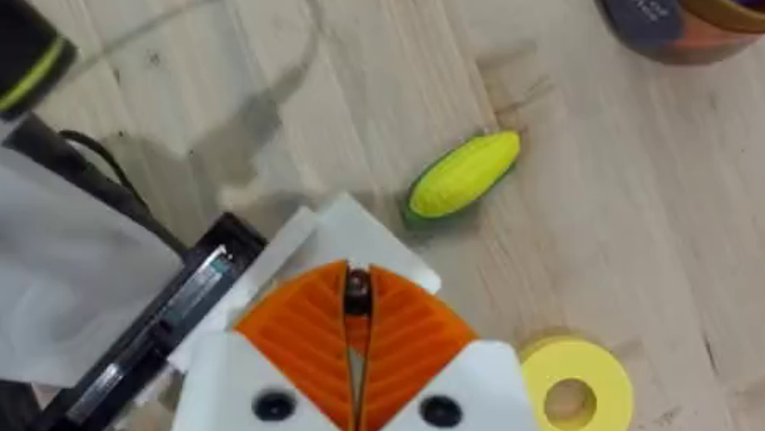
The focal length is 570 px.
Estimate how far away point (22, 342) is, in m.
0.157
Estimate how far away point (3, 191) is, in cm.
13.0
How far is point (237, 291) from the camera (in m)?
0.196
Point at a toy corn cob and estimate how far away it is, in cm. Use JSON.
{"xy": [462, 175], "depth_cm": 35.5}
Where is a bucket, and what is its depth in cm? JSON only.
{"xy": [687, 13], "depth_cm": 31.5}
